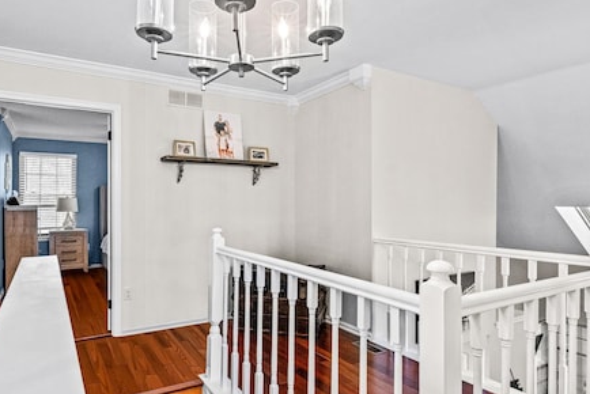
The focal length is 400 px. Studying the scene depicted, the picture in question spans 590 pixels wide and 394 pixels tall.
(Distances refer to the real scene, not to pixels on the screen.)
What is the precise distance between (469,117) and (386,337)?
2371 mm

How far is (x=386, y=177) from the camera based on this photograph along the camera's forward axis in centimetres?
349

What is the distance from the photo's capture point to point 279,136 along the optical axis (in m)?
4.27

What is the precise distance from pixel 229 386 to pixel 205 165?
2.15 metres

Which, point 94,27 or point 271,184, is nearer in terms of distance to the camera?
point 94,27

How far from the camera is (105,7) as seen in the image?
2.38 m

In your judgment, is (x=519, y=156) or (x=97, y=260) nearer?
(x=519, y=156)

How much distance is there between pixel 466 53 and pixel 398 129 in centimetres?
74

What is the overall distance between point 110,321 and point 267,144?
2226 mm

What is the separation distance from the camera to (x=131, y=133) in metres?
3.41

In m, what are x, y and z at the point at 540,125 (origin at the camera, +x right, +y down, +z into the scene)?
(2.20, -0.63, 3.88)

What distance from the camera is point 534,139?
3984mm

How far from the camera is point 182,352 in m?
2.95

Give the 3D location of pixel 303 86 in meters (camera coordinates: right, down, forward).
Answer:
(0.07, -1.06, 3.97)

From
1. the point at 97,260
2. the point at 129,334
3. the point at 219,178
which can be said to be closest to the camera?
the point at 129,334

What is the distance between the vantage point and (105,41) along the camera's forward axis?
283cm

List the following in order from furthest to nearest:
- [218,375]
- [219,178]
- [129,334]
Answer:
1. [219,178]
2. [129,334]
3. [218,375]

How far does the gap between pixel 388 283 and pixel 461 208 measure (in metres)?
1.22

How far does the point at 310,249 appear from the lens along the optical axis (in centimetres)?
406

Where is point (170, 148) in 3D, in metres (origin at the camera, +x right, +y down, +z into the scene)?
(-1.13, -0.43, 3.60)

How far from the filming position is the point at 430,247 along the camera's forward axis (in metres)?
2.97

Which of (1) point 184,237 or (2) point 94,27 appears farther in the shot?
(1) point 184,237

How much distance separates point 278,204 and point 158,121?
1.46 m
